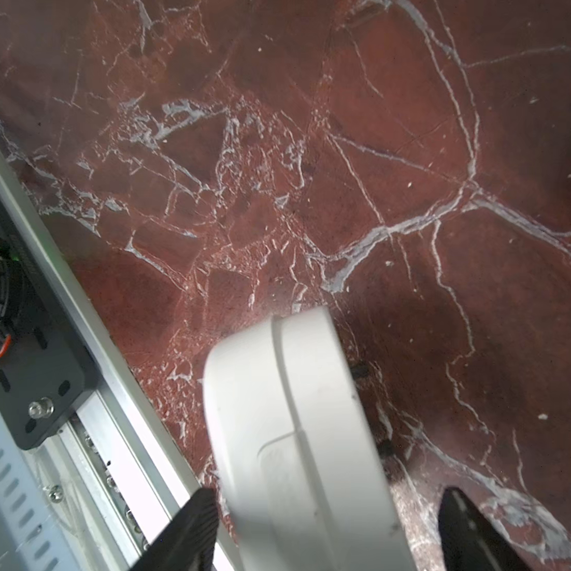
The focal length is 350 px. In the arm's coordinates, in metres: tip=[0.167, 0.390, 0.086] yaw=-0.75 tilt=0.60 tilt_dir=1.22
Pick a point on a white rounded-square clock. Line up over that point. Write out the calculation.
White rounded-square clock: at (301, 431)
Where the gripper would land: (327, 505)
Error right in the image ≈ -0.003 m
Error up in the image ≈ 0.022 m
Image right, in the arm's axes = (cos(yaw), sin(yaw)) = (cos(-0.75), sin(-0.75)) = (0.732, -0.682)
Image up, in the arm's axes = (-sin(yaw), cos(yaw)) = (0.682, 0.732)
Move = error right × image right + error up × image up = -0.003 × (0.732, -0.682) + 0.022 × (0.682, 0.732) = (0.013, 0.018) m
Target = tip + move = (0.167, 0.390) + (0.013, 0.018) = (0.180, 0.408) m
Distance to move = √(0.013² + 0.018²) = 0.022 m
Already lined up (within 0.02 m)? 0.022 ≥ 0.02, so no
